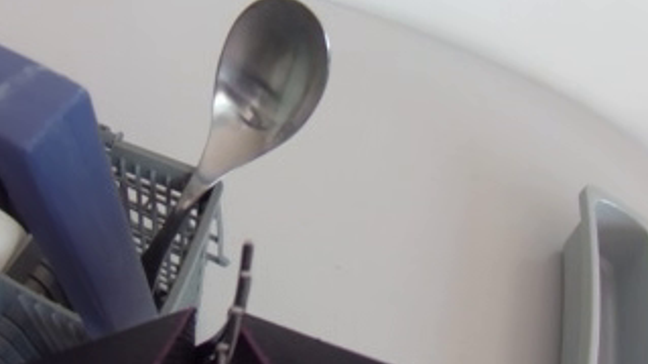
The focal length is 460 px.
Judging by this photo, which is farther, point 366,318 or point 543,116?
point 543,116

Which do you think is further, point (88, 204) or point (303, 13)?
point (303, 13)

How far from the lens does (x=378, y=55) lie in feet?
1.659

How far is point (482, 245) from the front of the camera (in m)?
0.351

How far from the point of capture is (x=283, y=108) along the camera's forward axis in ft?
0.508

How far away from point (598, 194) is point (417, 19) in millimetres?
338

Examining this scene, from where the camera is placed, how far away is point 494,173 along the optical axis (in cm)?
41.6

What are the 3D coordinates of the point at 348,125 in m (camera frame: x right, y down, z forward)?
(0.022, -0.050, 0.407)

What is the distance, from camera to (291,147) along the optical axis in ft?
1.218

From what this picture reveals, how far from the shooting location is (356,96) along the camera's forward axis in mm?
441

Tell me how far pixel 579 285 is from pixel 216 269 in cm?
26.4

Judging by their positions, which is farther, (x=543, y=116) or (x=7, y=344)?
(x=543, y=116)

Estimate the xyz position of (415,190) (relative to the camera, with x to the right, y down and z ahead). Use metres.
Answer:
(0.075, 0.006, 0.373)

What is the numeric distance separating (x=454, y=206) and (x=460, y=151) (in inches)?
2.89

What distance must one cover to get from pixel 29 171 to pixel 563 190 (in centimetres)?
47.6

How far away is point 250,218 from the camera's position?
12.34 inches

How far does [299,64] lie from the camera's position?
0.148m

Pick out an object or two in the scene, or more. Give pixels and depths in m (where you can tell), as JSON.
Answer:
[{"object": "organizer", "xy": [642, 344]}, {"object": "large spoon", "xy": [269, 70], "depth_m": 0.151}, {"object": "thin cutlery handle", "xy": [232, 314]}]
